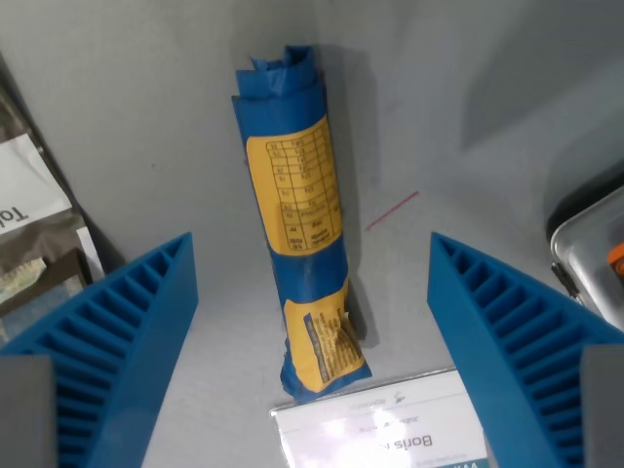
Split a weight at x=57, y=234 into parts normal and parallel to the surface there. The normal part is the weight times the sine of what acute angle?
76 deg
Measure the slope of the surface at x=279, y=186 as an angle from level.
32 deg
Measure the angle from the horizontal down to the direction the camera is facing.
66 deg
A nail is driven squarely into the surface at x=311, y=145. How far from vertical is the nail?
33 deg
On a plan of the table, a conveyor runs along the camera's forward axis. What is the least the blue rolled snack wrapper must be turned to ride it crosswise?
80 deg
